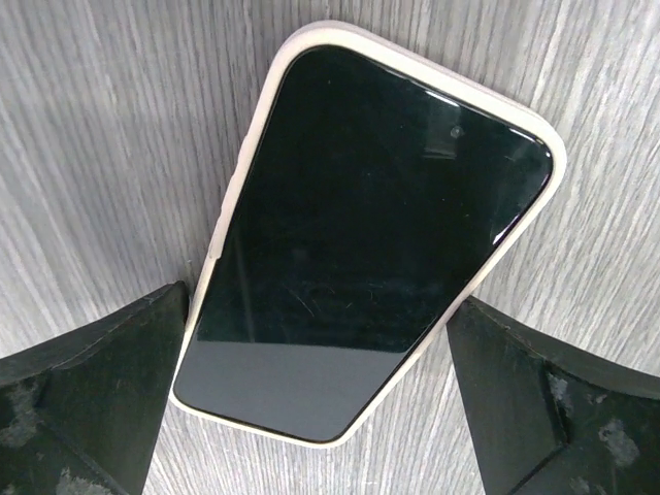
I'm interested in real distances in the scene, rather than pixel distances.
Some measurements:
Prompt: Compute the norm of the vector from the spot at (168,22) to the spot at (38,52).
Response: around 3.5 cm

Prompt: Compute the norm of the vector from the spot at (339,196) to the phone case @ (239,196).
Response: around 2.7 cm

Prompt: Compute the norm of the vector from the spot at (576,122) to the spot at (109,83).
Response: around 12.0 cm

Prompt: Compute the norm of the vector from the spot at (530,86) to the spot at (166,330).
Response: around 11.9 cm

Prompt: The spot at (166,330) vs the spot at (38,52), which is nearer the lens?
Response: the spot at (38,52)

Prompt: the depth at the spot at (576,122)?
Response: around 11.5 cm

